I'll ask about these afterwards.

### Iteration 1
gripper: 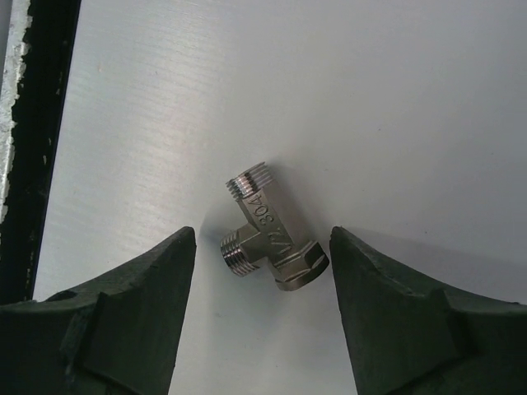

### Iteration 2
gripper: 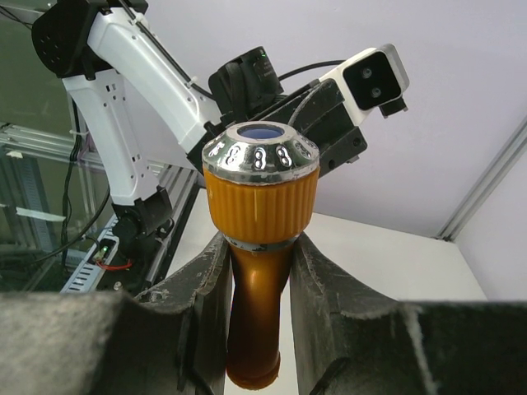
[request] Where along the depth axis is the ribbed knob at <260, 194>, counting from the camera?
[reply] 91 millimeters.
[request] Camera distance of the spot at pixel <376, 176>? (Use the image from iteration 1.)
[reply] 147 millimeters.
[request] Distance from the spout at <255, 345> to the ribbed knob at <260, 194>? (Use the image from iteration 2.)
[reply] 55 millimeters.
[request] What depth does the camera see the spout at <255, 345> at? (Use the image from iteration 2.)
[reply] 110 millimeters.
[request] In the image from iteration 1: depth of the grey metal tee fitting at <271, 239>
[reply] 137 millimeters.
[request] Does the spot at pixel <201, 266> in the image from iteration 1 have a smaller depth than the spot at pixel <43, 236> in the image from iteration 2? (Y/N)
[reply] Y.
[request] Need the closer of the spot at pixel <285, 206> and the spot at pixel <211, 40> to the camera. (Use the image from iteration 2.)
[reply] The spot at pixel <285, 206>.
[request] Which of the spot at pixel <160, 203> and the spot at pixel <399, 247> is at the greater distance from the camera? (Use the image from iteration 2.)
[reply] The spot at pixel <399, 247>.
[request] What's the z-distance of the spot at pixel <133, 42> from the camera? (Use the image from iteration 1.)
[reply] 148 millimeters.
